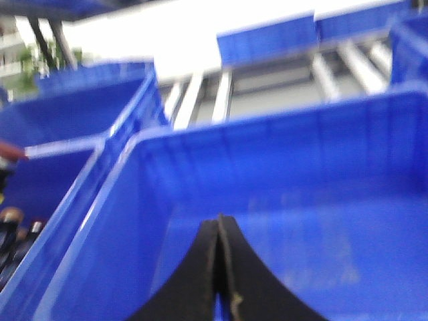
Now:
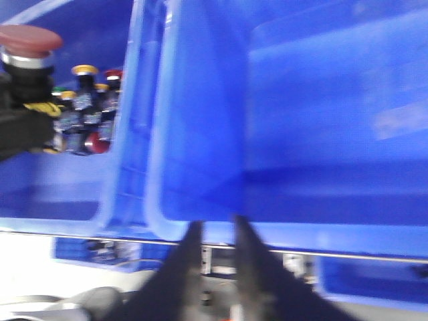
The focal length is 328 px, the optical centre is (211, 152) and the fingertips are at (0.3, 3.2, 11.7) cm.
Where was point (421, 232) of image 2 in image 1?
out of view
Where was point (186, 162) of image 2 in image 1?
[87, 290]
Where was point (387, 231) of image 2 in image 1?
out of view
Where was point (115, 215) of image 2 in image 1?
out of view
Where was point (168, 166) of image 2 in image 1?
[69, 285]
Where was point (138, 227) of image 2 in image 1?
out of view
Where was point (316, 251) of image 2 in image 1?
out of view
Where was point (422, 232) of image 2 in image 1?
out of view
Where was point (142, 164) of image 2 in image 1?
[42, 285]
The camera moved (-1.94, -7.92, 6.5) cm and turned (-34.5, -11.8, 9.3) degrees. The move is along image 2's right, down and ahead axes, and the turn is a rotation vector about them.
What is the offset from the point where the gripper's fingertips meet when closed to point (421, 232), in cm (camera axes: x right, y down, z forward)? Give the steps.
Match in image 1: out of view, so can't triangulate
Depth ~ 17.8 cm
Right of the camera ~ 11.2 cm
Down from the camera ~ 4.3 cm
Offset = (right, down, depth) - fingertips = (11.2, 4.3, 17.8) - (0.3, 3.2, 11.7) = (10.9, 1.1, 6.1) cm
Is that point where the fingertips would close? no
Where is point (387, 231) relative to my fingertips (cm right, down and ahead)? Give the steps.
Match in image 1: out of view, so can't triangulate
Depth ~ 18.7 cm
Right of the camera ~ 9.9 cm
Down from the camera ~ 4.4 cm
Offset = (right, down, depth) - fingertips = (9.9, 4.4, 18.7) - (0.3, 3.2, 11.7) = (9.6, 1.2, 7.0) cm
Is that point where the fingertips would close? no
